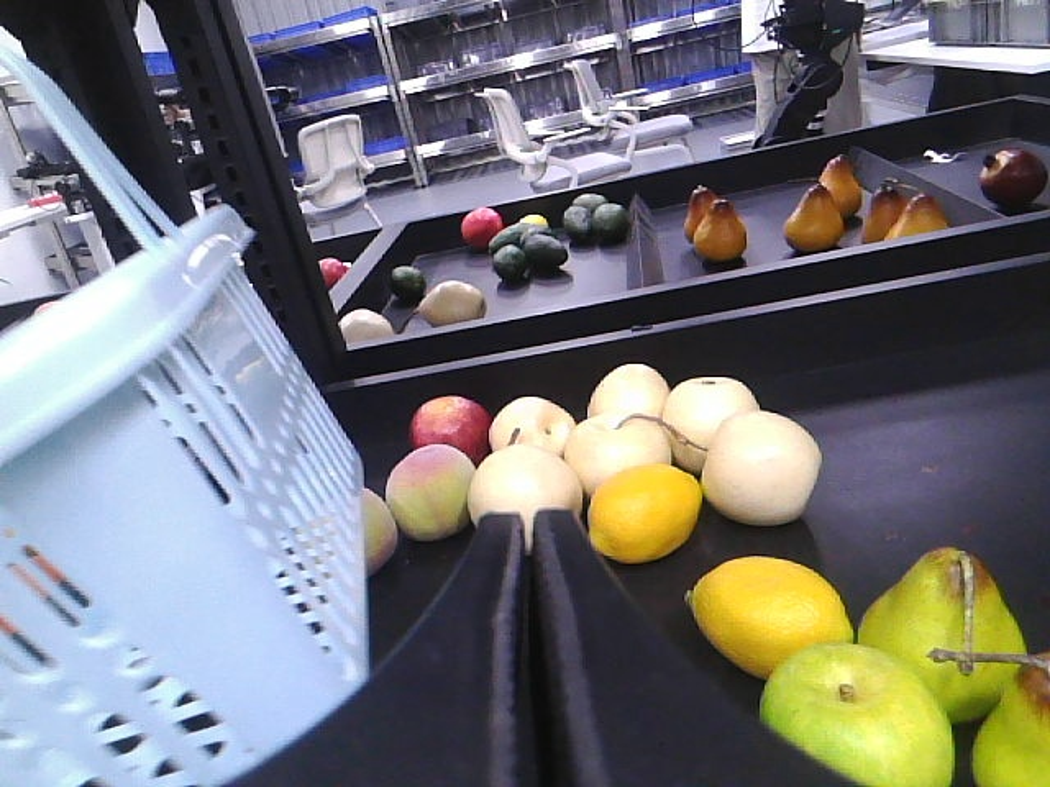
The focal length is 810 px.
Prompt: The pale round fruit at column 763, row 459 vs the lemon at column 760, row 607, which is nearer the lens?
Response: Looks like the lemon.

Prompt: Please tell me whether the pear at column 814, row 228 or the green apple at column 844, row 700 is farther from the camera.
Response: The pear is more distant.

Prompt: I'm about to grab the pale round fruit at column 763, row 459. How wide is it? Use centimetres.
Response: It's about 7.2 cm across.

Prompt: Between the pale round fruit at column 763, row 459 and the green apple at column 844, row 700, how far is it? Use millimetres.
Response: Just about 221 mm.

